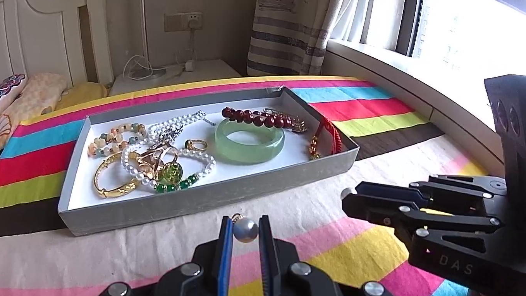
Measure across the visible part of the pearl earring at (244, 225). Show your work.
Actual span ≈ 1.4 cm
Edge pixels: (244, 216), (246, 242)
Span in the image = √((246 − 244)² + (242 − 216)²) = 26 px
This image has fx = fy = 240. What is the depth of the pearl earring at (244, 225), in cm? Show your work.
Depth = focal length × actual span ÷ span in the image = 240 × 1.4 ÷ 26 = 12.9 cm
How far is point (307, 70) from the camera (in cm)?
69.6
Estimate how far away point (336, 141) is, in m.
0.249
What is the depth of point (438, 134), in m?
0.359
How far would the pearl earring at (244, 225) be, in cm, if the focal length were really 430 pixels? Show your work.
Depth = focal length × actual span ÷ span in the image = 430 × 1.4 ÷ 26 = 23.2 cm
